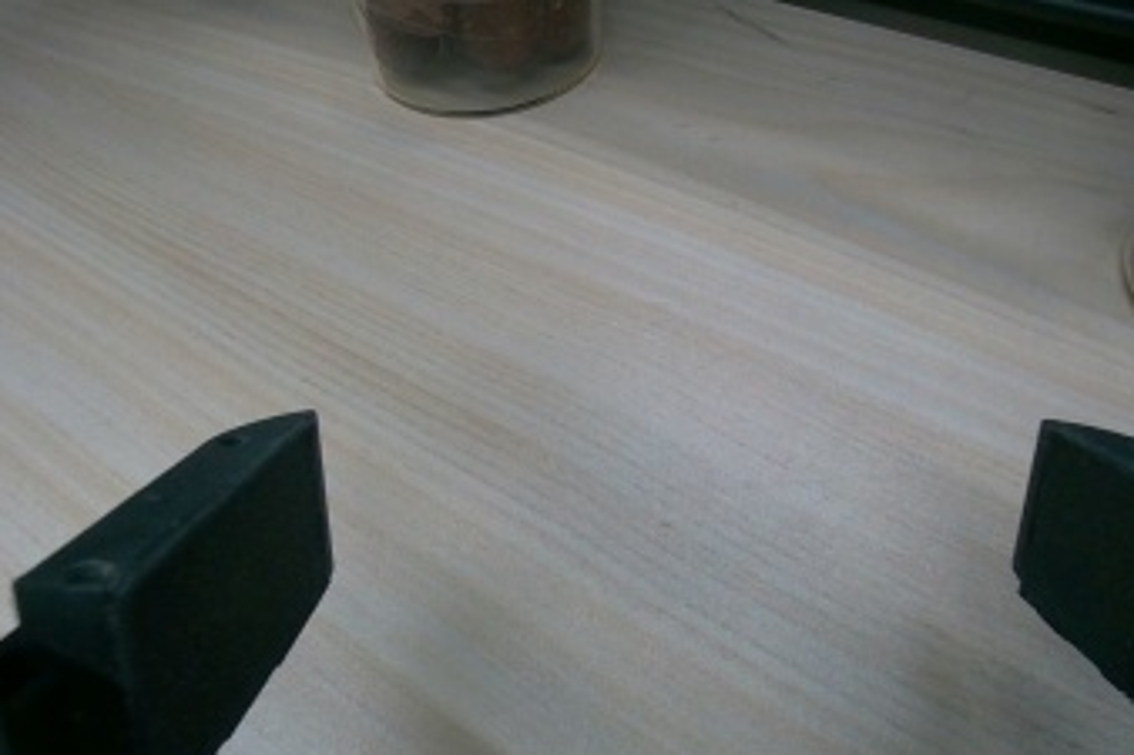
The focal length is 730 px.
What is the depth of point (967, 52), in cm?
19.8
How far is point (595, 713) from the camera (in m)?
0.105
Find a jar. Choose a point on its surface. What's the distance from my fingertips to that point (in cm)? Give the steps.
Where the fingertips would meet: pixel (660, 431), depth: about 11.2 cm
Jar: pixel (481, 48), depth: about 18.0 cm
Ahead = object depth - fingertip depth = 18.0 - 11.2 = 6.8 cm
Right of the fingertips: about -3.9 cm
Down from the fingertips: about -9.1 cm
Distance = sqrt(ahead^2 + right^2 + down^2) = sqrt(6.8^2 + (-3.9)^2 + (-9.1)^2) = 12.0 cm
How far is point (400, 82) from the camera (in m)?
0.190
